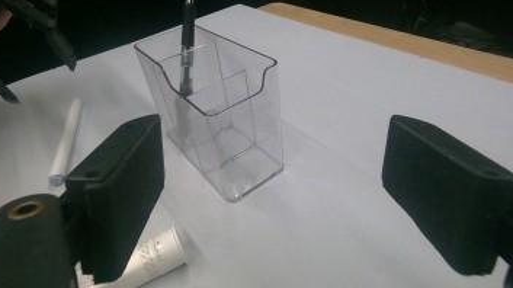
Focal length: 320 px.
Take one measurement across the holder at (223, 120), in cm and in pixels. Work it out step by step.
True size ≈ 15.9 cm
Edge pixels: (195, 25), (252, 190)
Size in pixels = √((252 - 195)² + (190 - 25)²) = 175 px
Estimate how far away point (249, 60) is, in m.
0.244
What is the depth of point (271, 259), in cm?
20.8
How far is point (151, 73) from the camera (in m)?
0.263
